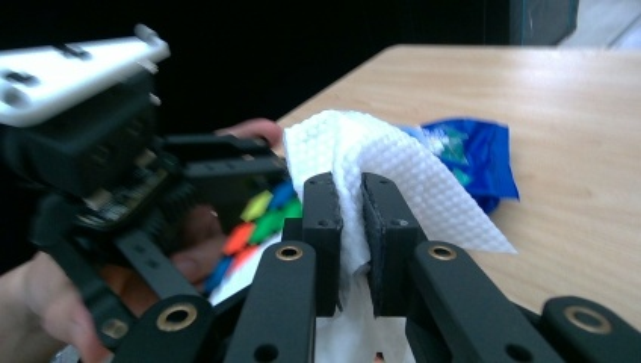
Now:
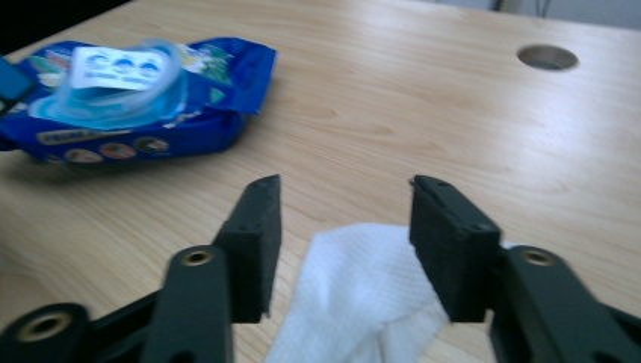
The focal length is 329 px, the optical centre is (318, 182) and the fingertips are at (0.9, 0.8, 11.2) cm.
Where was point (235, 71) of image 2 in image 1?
[470, 150]
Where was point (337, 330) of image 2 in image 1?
out of view
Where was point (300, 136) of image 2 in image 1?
[554, 218]
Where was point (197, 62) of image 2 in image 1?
[437, 144]
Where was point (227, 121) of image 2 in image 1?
[483, 204]
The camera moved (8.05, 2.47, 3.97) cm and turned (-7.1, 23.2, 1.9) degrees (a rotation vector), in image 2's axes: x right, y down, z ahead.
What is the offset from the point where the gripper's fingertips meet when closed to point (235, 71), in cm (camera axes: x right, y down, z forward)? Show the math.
In image 1: (470, 150)
Lens distortion: small
Without the rotation = (470, 150) rotated by (7.1, -23.2, -1.9) degrees = (327, 110)
Parallax in x = 327 - 235 = 92 px
Pixels from centre = 327 - 318 = 9 px
Depth = (focal length * move right - pixels from centre * move ahead) / parallax = (329 * 8.05 - 9 * 3.97) / 92 = (2648.45 - 35.73) / 92 = 2612.72 / 92 = 28.4 cm
Right of the camera = (x - centre x) * depth / focal length = (235 - 318) * 28.4 / 329 = -7.2 cm
Down from the camera = (y - centre y) * depth / focal length = (71 - 182) * 28.4 / 329 = -9.6 cm
From the fingertips = (right, down, depth) - fingertips = (-7.2, -9.6, 28.4) - (0.9, 0.8, 11.2) = (-8.1, -10.4, 17.2) cm
Between the fingers? no
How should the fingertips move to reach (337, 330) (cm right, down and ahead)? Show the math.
In image 1: out of view, so can't triangulate
Estimated depth ~ 15.8 cm
Right of the camera = (x - centre x) * depth / focal length = (337 - 318) * 15.8 / 329 = 0.9 cm
Down from the camera = (y - centre y) * depth / focal length = (330 - 182) * 15.8 / 329 = 7.1 cm
From the fingertips = (right, down, depth) - fingertips = (0.9, 7.1, 15.8) - (0.9, 0.8, 11.2) = (0.0, 6.3, 4.6) cm
Between the fingers? no
